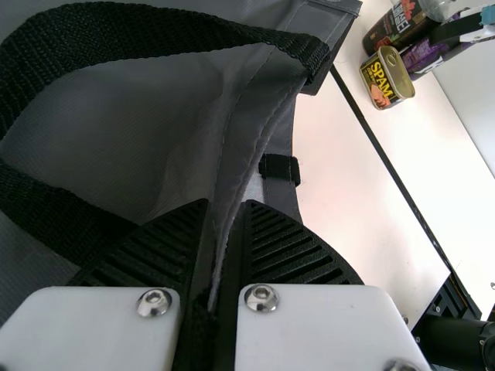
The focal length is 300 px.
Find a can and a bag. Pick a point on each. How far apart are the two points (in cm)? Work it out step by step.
Can: pixel (384, 73), depth ≈ 46.3 cm
Bag: pixel (124, 135), depth ≈ 20.4 cm
Offset across the image ≈ 32.4 cm
Depth offset = 46.3 - 20.4 = 25.9 cm
Straight-line distance = √(offset across the image² + depth offset²) = √(32.4² + 25.9²) = 41.5 cm
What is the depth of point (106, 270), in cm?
8.5
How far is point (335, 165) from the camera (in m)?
0.412
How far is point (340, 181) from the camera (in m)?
0.410
